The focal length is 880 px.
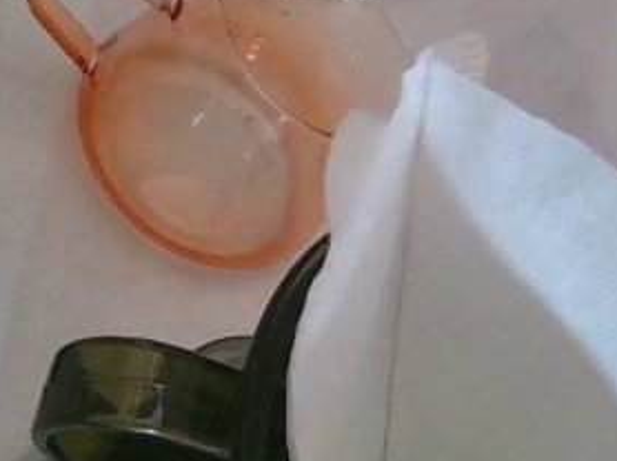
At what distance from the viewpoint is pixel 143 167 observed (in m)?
0.335

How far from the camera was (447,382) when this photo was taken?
132mm

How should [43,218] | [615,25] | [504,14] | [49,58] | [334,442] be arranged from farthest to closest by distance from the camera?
[615,25] → [504,14] → [49,58] → [43,218] → [334,442]

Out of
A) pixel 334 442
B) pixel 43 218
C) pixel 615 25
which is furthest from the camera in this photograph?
pixel 615 25

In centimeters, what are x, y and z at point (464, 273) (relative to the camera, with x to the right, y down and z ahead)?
(2.5, 0.7, 13.6)

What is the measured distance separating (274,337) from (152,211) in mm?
209

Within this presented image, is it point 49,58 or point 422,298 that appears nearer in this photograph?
point 422,298

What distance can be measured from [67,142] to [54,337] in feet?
0.241

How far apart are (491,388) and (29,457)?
183mm

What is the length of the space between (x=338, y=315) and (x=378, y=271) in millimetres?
11

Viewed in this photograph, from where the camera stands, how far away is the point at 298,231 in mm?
364

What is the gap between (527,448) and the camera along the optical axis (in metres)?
0.131

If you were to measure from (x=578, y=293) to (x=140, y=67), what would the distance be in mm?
236

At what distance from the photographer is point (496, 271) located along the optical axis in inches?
5.36

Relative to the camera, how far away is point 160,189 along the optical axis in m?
0.336

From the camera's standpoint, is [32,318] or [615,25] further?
[615,25]

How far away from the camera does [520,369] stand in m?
0.133

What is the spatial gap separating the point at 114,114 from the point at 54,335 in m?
0.086

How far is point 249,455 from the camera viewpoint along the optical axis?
0.115 m

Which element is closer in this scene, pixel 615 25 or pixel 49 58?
pixel 49 58

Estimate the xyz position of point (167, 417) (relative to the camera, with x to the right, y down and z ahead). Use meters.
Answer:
(-0.019, 0.026, 0.121)

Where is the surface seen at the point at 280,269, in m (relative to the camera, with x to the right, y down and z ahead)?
(-0.010, 0.016, 0.355)

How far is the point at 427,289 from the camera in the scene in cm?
13.4
